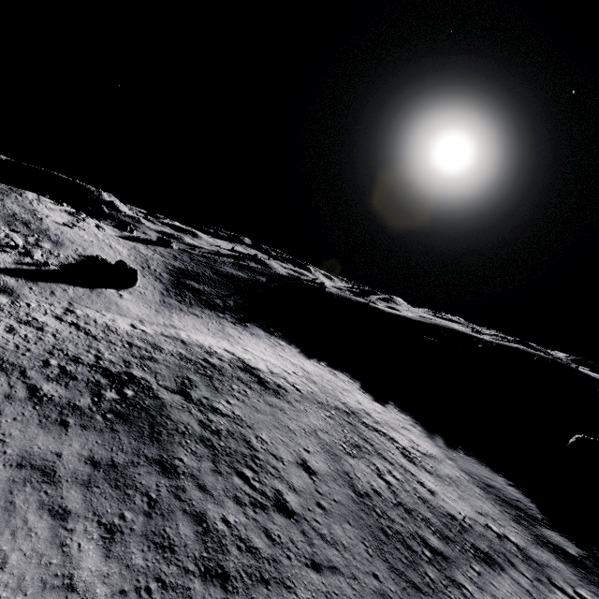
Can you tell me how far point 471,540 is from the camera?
1504 cm

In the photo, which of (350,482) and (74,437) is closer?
(74,437)

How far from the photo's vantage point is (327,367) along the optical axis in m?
33.8

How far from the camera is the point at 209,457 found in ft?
45.2

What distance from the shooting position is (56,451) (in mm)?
11406

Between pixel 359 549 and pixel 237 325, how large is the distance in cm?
2821

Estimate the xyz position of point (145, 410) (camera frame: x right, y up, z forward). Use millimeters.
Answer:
(-7856, -5659, 15281)

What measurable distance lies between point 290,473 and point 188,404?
674 centimetres

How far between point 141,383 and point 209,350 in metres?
8.44

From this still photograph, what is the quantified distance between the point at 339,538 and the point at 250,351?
19057 mm

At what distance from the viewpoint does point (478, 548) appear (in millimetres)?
14695

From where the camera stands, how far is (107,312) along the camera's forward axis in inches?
1043

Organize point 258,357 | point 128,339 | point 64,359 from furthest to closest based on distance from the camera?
point 258,357, point 128,339, point 64,359

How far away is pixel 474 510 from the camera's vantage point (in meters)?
17.5

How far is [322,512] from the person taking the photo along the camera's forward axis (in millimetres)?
13078

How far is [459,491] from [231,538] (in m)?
15.3

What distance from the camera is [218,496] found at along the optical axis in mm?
12000

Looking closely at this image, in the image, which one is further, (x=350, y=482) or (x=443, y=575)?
(x=350, y=482)

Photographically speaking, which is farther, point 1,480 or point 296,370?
point 296,370

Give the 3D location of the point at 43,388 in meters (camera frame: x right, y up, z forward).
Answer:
(-12.17, -4.25, 14.23)

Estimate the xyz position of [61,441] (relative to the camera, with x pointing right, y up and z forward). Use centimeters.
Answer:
(-946, -563, 1190)

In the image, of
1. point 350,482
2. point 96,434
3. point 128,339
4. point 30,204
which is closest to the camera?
point 96,434

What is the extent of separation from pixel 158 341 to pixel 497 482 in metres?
27.6
